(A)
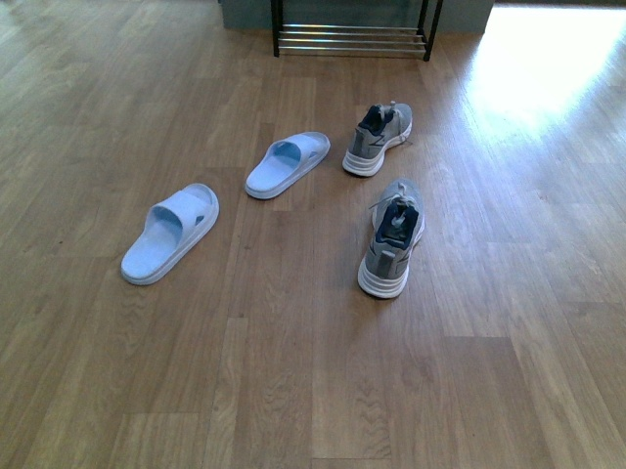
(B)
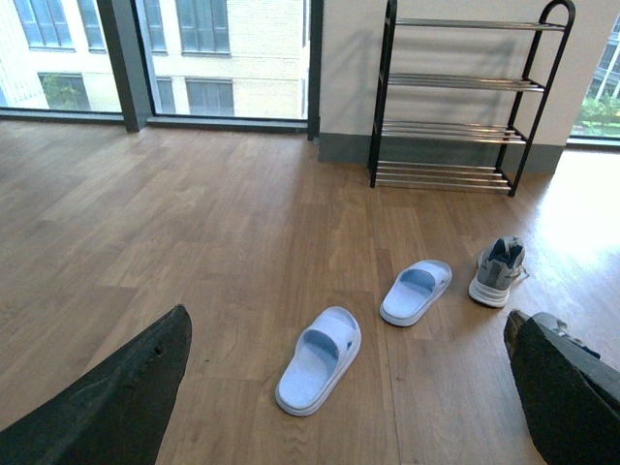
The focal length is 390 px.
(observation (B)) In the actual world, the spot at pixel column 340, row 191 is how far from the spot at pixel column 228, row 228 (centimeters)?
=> 41.7 centimetres
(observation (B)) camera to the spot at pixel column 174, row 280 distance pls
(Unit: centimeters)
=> 89.8 centimetres
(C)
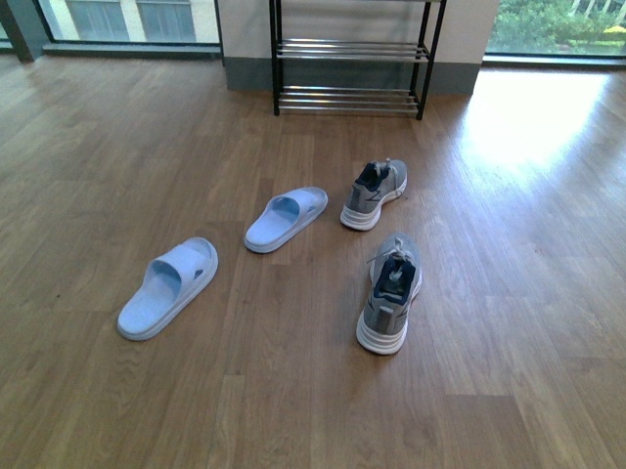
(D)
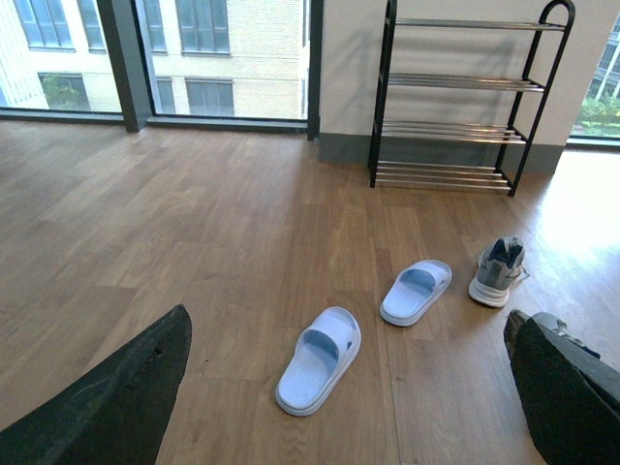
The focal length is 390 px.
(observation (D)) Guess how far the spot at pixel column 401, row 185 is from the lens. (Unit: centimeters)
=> 135.7 centimetres
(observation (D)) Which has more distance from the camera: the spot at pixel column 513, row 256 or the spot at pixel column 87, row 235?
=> the spot at pixel column 87, row 235
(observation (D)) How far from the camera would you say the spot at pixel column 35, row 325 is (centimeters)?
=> 77.0 centimetres
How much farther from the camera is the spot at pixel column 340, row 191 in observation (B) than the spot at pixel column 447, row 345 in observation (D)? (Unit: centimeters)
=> 56.5 centimetres
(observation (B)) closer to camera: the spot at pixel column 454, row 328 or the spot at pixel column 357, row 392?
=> the spot at pixel column 357, row 392
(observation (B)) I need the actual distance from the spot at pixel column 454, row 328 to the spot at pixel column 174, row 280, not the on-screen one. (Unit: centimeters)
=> 62.4 centimetres
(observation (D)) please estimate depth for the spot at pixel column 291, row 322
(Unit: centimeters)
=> 78.8 centimetres
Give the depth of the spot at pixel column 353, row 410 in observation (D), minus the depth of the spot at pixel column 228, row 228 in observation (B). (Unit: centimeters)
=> -46.6 centimetres
